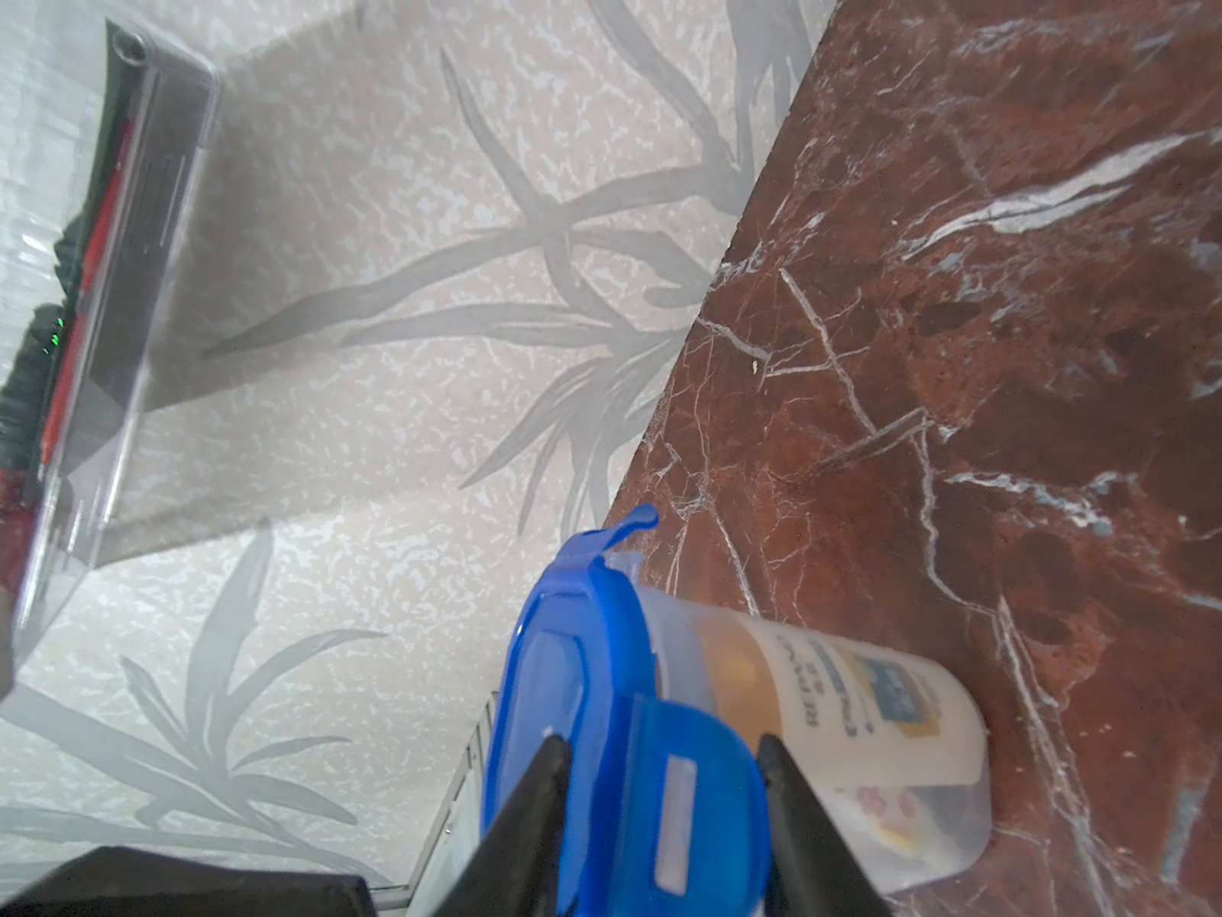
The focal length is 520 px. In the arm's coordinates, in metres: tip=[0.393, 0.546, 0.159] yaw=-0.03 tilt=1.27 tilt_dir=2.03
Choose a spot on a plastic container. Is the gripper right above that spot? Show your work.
Plastic container: pixel (813, 698)
Going straight down, the gripper lands at: (658, 755)
Gap right in the picture: about -0.006 m (measured parallel to the ground, though from here the point appears right of the landing spot)
Gap up in the picture: about 0.014 m
Picture right, in the arm's axes = (cos(yaw), sin(yaw)) = (cos(-0.03), sin(-0.03)) = (1.000, -0.030)
Picture up, in the arm's axes = (-sin(yaw), cos(yaw)) = (0.030, 1.000)
Move = gap right * picture right + gap up * picture up = -0.006 * (1.000, -0.030) + 0.014 * (0.030, 1.000) = (-0.006, 0.014) m
New position = tip + move = (0.393, 0.546) + (-0.006, 0.014) = (0.387, 0.560) m
Distance to move = sqrt((-0.006)^2 + 0.014^2) = 0.015 m
Lined up (within 0.02 m)? 0.015 < 0.02, so yes
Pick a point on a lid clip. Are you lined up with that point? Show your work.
Lid clip: pixel (692, 786)
Going straight down, the gripper lands at: (658, 755)
Gap right in the picture: about 0.017 m
Gap up in the picture: about -0.005 m
Picture right, in the arm's axes = (cos(yaw), sin(yaw)) = (cos(-0.03), sin(-0.03)) = (1.000, -0.030)
Picture up, in the arm's axes = (-sin(yaw), cos(yaw)) = (0.030, 1.000)
Move = gap right * picture right + gap up * picture up = 0.017 * (1.000, -0.030) + (-0.005) * (0.030, 1.000) = (0.017, -0.006) m
New position = tip + move = (0.393, 0.546) + (0.017, -0.006) = (0.410, 0.540) m
Distance to move = sqrt(0.017^2 + (-0.006)^2) = 0.018 m
Lined up (within 0.02 m)? 0.018 < 0.02, so yes
